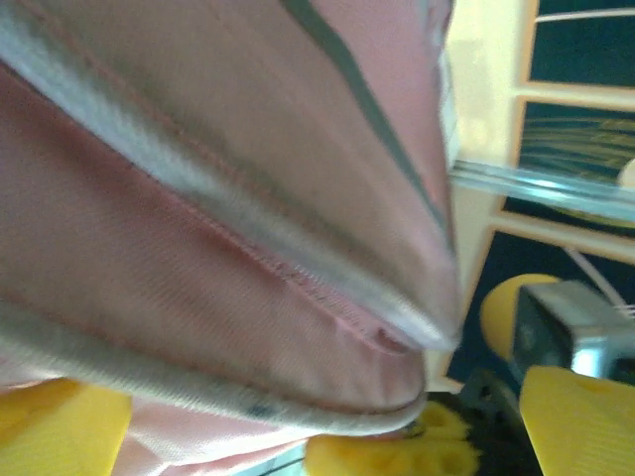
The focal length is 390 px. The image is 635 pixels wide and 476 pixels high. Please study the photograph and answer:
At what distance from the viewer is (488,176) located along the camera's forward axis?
806 mm

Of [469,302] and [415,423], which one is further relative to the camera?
[469,302]

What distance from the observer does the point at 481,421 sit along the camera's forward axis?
0.551 feet

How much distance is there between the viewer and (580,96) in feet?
1.78

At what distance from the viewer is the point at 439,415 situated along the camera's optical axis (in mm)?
167

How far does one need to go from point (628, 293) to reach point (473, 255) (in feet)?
0.85

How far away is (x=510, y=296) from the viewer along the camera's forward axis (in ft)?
2.43

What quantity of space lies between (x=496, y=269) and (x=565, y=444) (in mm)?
753

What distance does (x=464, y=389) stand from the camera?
198 millimetres

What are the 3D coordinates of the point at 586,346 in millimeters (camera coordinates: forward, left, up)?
(129, -90, -35)

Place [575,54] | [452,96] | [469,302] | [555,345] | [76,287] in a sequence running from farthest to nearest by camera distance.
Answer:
1. [469,302]
2. [452,96]
3. [575,54]
4. [555,345]
5. [76,287]

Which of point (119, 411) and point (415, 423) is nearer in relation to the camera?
point (119, 411)

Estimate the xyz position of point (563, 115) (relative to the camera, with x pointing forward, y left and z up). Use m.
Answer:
(0.589, -0.375, 0.189)

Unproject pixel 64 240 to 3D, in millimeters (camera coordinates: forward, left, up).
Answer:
(68, 44, 0)

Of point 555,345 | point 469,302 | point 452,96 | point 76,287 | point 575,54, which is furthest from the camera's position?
point 469,302

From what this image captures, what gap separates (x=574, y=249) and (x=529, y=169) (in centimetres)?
17.3

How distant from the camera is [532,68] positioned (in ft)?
1.74

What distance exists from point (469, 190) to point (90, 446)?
2.797 feet

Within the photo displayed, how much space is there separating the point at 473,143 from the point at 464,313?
330 mm

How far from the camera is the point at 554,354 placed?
14.5 cm

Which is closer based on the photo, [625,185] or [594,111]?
[594,111]

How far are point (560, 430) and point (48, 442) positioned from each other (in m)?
0.10

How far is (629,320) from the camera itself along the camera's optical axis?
13.3 centimetres
